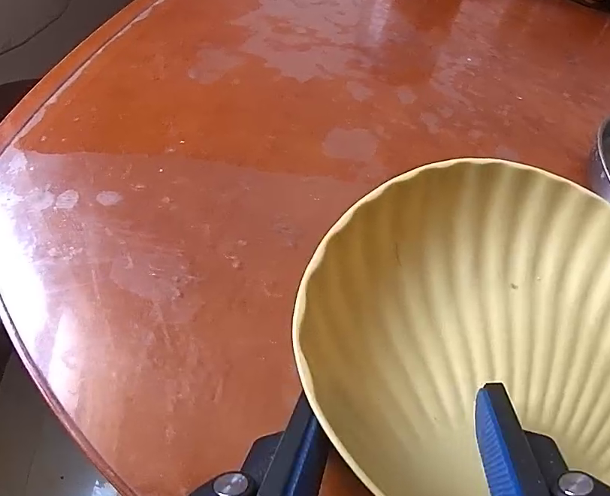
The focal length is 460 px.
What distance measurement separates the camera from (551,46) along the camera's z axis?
29.4 centimetres

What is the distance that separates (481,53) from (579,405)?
0.742 ft

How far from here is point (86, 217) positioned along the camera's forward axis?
163 millimetres

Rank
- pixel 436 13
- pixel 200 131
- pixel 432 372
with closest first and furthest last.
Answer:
pixel 432 372
pixel 200 131
pixel 436 13

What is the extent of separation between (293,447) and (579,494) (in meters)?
0.059

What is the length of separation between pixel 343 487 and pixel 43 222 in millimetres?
144

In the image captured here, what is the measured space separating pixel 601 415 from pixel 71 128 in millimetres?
246

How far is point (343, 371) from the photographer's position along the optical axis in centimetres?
12.0

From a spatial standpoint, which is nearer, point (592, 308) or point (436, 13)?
point (592, 308)

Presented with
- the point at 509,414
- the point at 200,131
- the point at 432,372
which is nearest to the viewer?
the point at 509,414

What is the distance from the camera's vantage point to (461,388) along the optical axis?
0.132 metres

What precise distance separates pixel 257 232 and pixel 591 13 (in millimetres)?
444

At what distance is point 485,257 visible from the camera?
0.499 feet

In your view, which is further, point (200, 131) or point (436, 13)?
point (436, 13)

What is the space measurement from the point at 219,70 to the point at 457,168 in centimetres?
13.4

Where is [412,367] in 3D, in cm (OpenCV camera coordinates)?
(3.2, 3.6, 13.2)

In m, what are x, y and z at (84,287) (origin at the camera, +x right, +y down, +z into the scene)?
(-0.077, 0.012, 0.147)

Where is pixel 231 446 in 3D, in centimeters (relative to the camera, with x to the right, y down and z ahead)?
(-2.3, 5.5, 12.2)

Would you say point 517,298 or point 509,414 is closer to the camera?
point 509,414

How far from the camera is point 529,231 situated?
0.154 meters

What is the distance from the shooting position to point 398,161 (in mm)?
194

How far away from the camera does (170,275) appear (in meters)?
0.153

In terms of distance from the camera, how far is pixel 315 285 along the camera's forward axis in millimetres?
125
